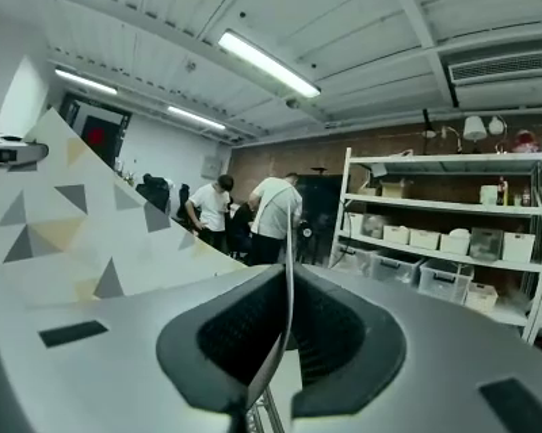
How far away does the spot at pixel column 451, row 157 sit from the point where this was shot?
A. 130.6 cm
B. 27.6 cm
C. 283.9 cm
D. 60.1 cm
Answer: A
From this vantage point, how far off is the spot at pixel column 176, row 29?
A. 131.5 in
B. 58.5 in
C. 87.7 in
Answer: B
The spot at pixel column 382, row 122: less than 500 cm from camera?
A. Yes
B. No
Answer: A
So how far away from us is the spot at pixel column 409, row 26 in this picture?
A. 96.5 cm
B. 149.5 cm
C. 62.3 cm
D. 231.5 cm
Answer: A
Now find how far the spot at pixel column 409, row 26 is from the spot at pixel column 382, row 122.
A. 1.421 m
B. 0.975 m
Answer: A
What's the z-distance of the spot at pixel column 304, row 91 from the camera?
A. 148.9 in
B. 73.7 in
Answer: B
